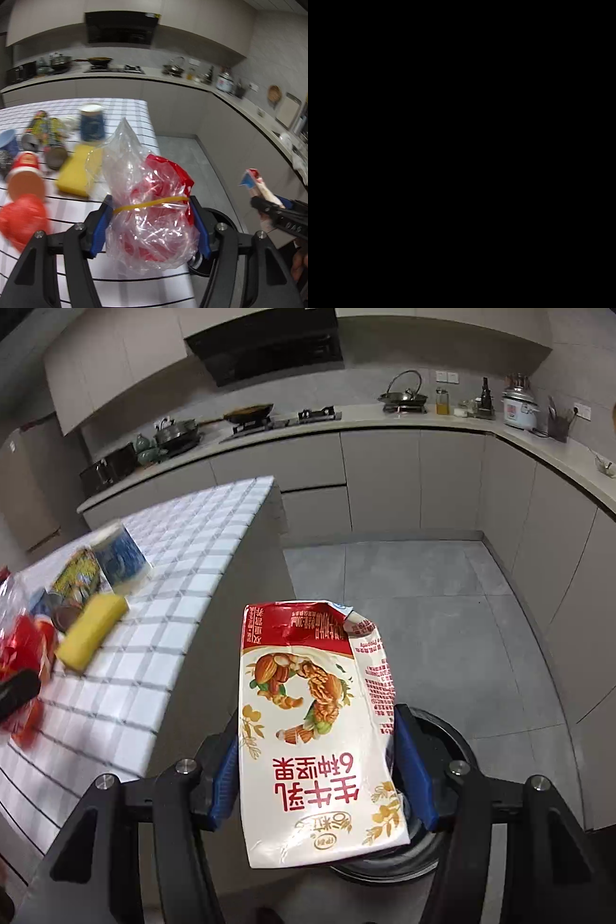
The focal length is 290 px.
From the lens, the point at (436, 547) is about 1.69 m away.
The nearer to the camera, of the point at (249, 430) and the point at (451, 621), is the point at (451, 621).
When the point at (359, 827) and the point at (355, 880) are compared by distance to the camera, the closer is the point at (359, 827).
The point at (392, 555) has a depth from the camera of 1.70 m.
Measured from the camera, the point at (552, 561) is 0.88 m away.
